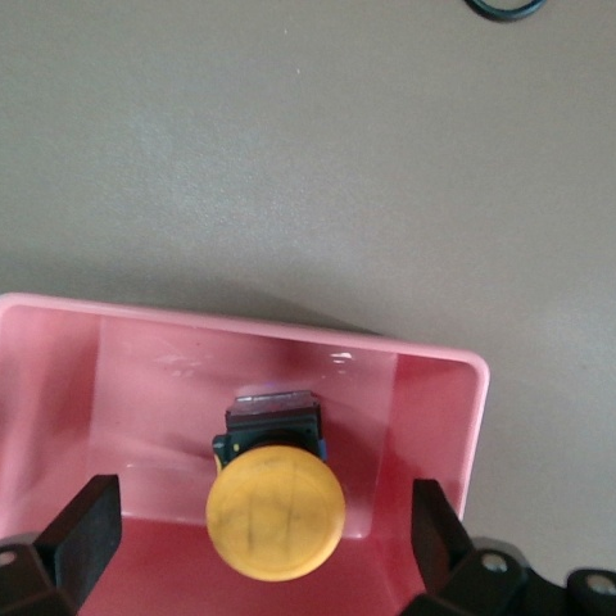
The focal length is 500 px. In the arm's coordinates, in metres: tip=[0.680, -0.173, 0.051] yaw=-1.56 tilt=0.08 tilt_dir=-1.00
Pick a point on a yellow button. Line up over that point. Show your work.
Yellow button: pixel (276, 506)
Going straight down, the gripper lands at: (270, 490)
Gap right in the picture: about 0.001 m
Gap up in the picture: about 0.008 m (measured parallel to the ground, though from here the point appears below the landing spot)
Picture right, in the arm's axes = (cos(yaw), sin(yaw)) = (cos(-1.56), sin(-1.56)) = (0.011, -1.000)
Picture up, in the arm's axes = (-sin(yaw), cos(yaw)) = (1.000, 0.011)
Move = gap right * picture right + gap up * picture up = 0.001 * (0.011, -1.000) + 0.008 * (1.000, 0.011) = (0.008, -0.001) m
Target = tip + move = (0.680, -0.173) + (0.008, -0.001) = (0.688, -0.174) m
Length of the move = sqrt(0.008^2 + (-0.001)^2) = 0.008 m
Lined up to begin with (within 0.02 m)? 0.008 < 0.02, so yes
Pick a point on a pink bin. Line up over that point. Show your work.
Pink bin: pixel (99, 388)
Going straight down, the gripper lands at: (270, 490)
Gap right in the picture: about -0.071 m
Gap up in the picture: about 0.025 m
Picture right, in the arm's axes = (cos(yaw), sin(yaw)) = (cos(-1.56), sin(-1.56)) = (0.011, -1.000)
Picture up, in the arm's axes = (-sin(yaw), cos(yaw)) = (1.000, 0.011)
Move = gap right * picture right + gap up * picture up = -0.071 * (0.011, -1.000) + 0.025 * (1.000, 0.011) = (0.024, 0.071) m
Target = tip + move = (0.680, -0.173) + (0.024, 0.071) = (0.704, -0.102) m
Length of the move = sqrt(0.024^2 + 0.071^2) = 0.075 m
Lined up to begin with (within 0.02 m)? 0.075 >= 0.02, so no
